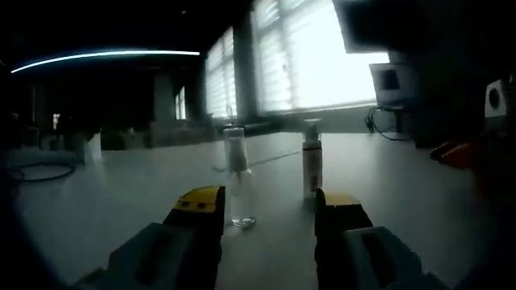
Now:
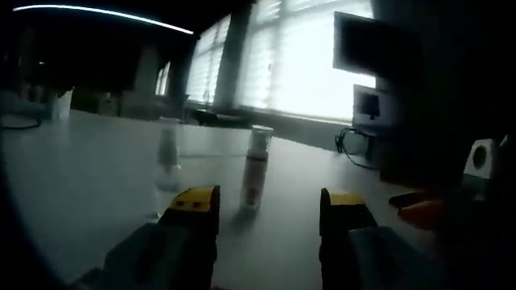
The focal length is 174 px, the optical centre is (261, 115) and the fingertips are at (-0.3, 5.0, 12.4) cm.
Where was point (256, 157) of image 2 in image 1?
[312, 147]
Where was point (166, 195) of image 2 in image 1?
[241, 200]
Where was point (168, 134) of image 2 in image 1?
[236, 143]
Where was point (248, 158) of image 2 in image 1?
[305, 150]
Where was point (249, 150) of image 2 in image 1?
[304, 143]
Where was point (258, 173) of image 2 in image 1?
[317, 161]
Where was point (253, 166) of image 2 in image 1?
[311, 156]
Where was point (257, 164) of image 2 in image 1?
[314, 153]
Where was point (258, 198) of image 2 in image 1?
[320, 184]
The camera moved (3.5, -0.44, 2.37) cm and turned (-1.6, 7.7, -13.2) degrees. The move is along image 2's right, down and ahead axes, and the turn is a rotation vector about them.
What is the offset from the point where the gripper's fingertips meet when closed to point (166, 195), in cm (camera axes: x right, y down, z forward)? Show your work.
In image 1: (241, 200)
Lens distortion: too large to triangulate
Estimated depth ≈ 15.2 cm
Right of the camera ≈ -10.2 cm
Down from the camera ≈ 8.6 cm
Offset = (right, down, depth) - fingertips = (-10.2, 8.6, 15.2) - (-0.3, 5.0, 12.4) = (-9.9, 3.6, 2.8) cm
Would the fingertips close on that exact spot? no
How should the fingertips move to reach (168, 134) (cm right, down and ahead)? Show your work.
In image 1: (236, 143)
Lens distortion: too large to triangulate
Estimated depth ≈ 15.8 cm
Right of the camera ≈ -9.4 cm
Down from the camera ≈ 1.9 cm
Offset = (right, down, depth) - fingertips = (-9.4, 1.9, 15.8) - (-0.3, 5.0, 12.4) = (-9.1, -3.1, 3.4) cm
Would the fingertips close on that exact spot? no
